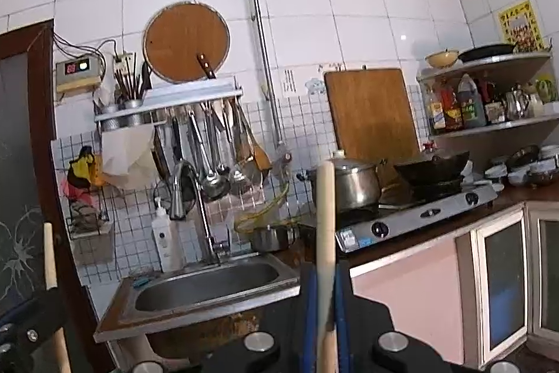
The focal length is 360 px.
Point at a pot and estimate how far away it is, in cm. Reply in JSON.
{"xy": [431, 166], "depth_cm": 130.3}
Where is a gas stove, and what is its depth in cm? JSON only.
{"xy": [359, 230], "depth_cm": 108.7}
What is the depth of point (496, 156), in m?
1.95
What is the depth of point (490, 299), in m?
1.23
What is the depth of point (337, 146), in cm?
162.5
